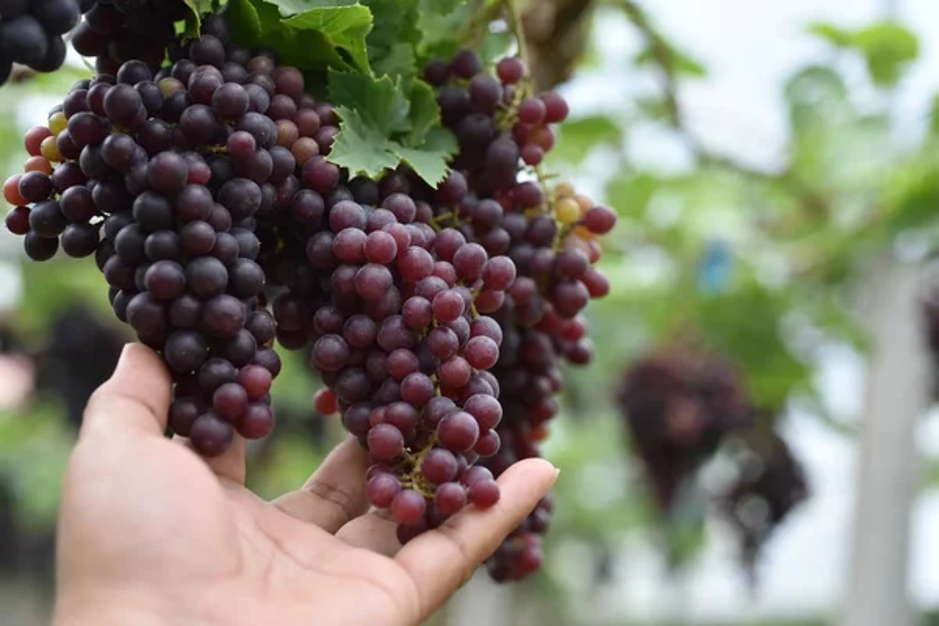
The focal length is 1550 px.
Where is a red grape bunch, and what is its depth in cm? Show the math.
Location: (536, 252)
Edges: (503, 60), (536, 567)
Apparent size = √((536 - 503)² + (567 - 60)²) = 508 px
Real size ≈ 24.7 cm
Depth = focal length · real size / apparent size = 1550 · 24.7 / 508 = 75.4 cm
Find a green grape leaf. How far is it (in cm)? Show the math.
Location: (371, 99)
Edges: (329, 77), (406, 118)
Apparent size = √((406 - 329)² + (118 - 77)²) = 87 px
Real size ≈ 3.9 cm
Depth = focal length · real size / apparent size = 1550 · 3.9 / 87 = 69.5 cm
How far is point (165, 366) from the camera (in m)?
0.64
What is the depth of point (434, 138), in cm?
73.7
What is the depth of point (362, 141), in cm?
69.2
